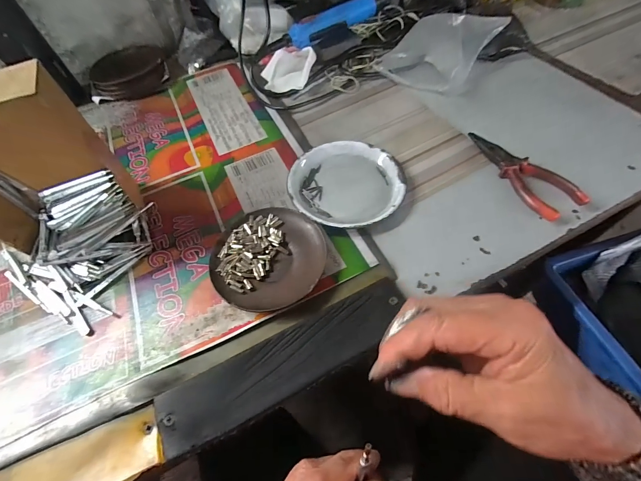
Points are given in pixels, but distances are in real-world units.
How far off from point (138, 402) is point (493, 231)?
1.233ft

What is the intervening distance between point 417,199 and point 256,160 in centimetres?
21.1

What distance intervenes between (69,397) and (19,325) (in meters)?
0.111

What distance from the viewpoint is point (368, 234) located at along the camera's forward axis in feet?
1.094

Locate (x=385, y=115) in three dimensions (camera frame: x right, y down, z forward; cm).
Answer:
(9.3, -17.8, 43.8)

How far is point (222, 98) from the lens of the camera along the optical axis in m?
0.486

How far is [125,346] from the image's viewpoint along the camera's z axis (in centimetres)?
28.3

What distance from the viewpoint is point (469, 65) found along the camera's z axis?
1.507 feet

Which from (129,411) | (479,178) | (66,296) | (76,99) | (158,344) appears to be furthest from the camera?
(76,99)

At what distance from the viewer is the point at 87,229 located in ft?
1.120

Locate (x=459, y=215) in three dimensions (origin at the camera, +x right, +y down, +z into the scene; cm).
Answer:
(15.6, -2.8, 34.3)

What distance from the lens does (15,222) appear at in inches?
12.54

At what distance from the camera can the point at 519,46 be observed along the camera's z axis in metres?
0.489

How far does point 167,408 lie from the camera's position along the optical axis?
247 millimetres

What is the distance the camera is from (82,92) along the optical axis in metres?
0.512

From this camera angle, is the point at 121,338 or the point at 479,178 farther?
the point at 479,178

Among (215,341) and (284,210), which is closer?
(215,341)

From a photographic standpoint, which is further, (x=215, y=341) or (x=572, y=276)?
(x=572, y=276)

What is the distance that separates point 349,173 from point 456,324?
0.262 metres

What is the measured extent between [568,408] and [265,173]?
35.0 cm

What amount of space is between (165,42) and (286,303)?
54.5cm

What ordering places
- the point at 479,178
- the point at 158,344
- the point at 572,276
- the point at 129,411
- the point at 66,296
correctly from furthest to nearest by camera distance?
1. the point at 572,276
2. the point at 479,178
3. the point at 66,296
4. the point at 158,344
5. the point at 129,411

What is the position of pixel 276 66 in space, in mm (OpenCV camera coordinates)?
(-70, -277, 491)
